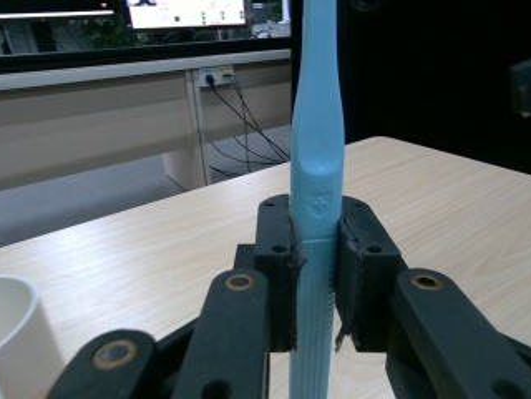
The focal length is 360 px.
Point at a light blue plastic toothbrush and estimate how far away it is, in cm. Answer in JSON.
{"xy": [317, 117], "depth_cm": 6.9}
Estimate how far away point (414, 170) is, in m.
0.55
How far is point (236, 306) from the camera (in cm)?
6.4
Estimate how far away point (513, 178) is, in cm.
49.9
